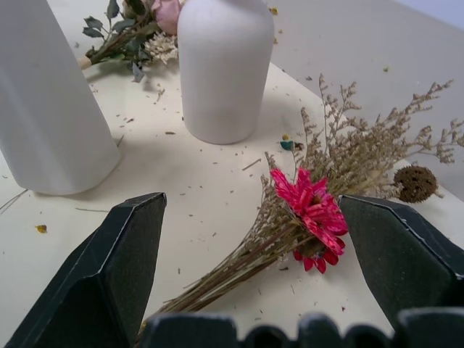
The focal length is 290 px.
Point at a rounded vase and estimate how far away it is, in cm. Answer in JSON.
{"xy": [224, 66], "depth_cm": 23.5}
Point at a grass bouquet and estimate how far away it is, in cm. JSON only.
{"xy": [318, 196], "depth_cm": 20.2}
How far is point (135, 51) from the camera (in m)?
0.35
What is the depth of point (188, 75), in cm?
25.2
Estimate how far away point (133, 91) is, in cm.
34.5
